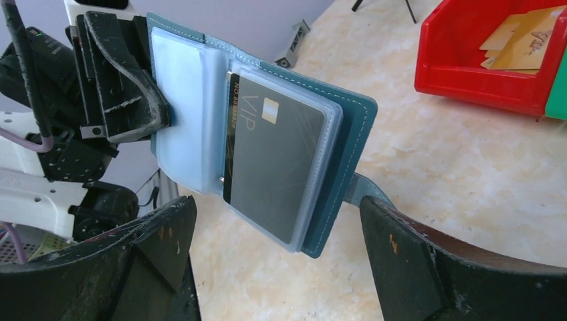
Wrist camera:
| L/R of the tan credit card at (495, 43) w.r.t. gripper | Right. |
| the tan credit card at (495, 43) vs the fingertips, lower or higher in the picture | Higher. |
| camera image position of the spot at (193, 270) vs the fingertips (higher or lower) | Lower. |
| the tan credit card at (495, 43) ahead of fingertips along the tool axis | 21.5 cm. |
